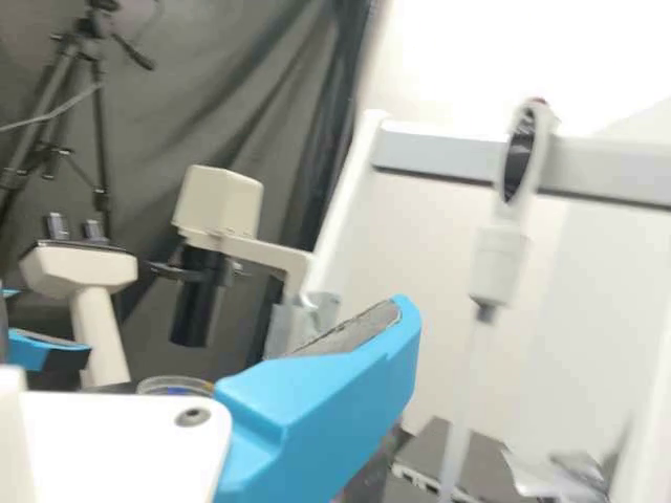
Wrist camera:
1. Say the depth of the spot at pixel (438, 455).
That's 630mm.
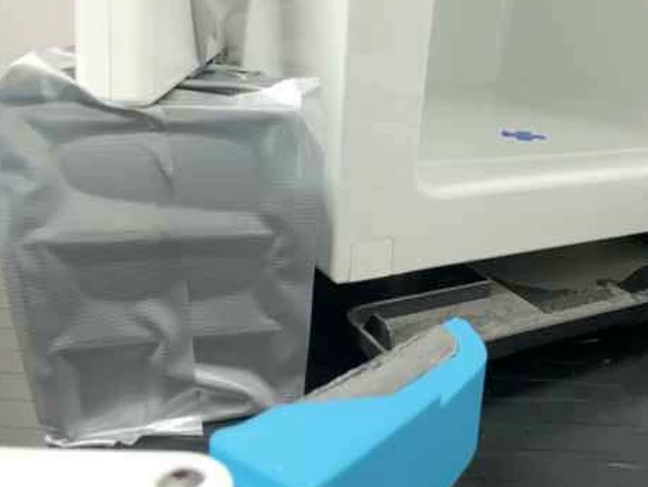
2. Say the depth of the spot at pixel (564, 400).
That's 233mm.
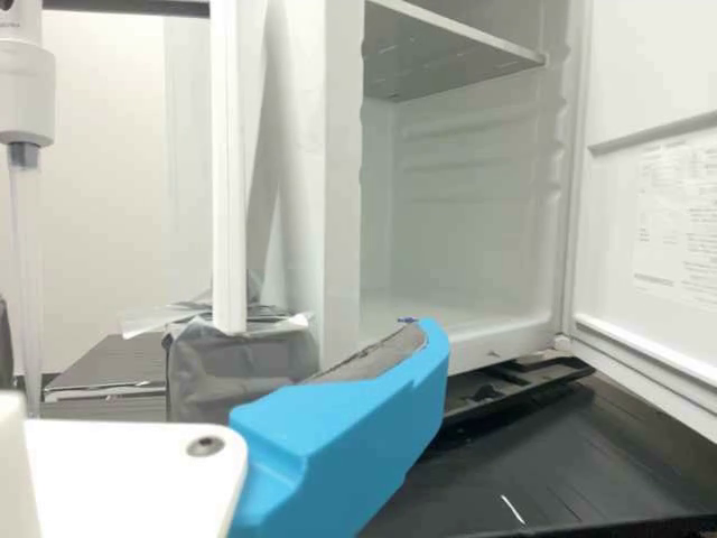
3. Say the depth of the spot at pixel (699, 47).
That's 350mm.
